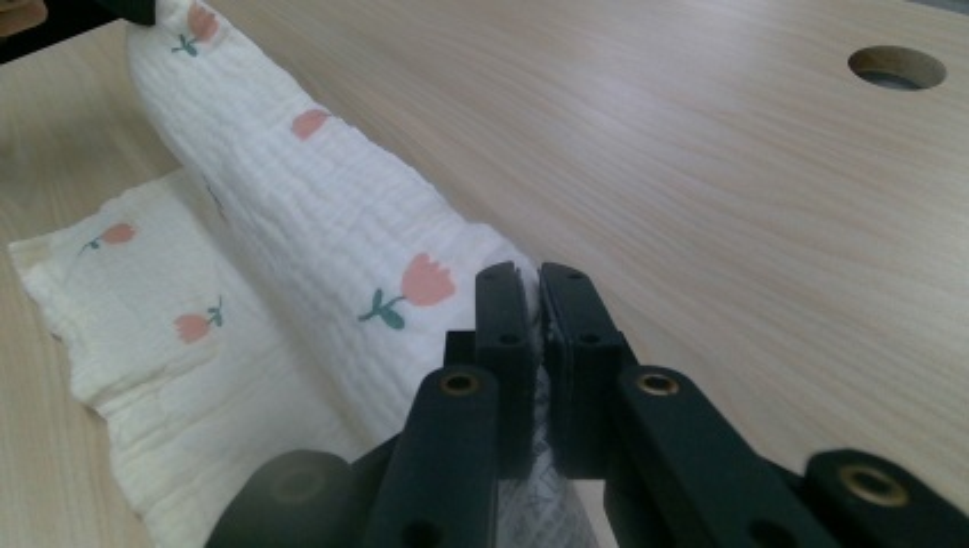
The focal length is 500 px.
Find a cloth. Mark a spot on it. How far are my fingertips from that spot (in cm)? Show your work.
Where the fingertips would meet: at (523, 302), depth ≈ 11.2 cm
Cloth: at (254, 297), depth ≈ 23.4 cm
Forward = object depth − fingertip depth = 23.4 − 11.2 = 12.2 cm
Right of the fingertips ≈ -11.7 cm
Down from the fingertips ≈ 0.5 cm
Straight-line distance = √(forward² + right² + down²) = √(12.2² + (-11.7)² + 0.5²) = 16.9 cm
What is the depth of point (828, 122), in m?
0.274
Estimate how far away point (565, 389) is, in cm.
7.9
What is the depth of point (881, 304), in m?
0.203
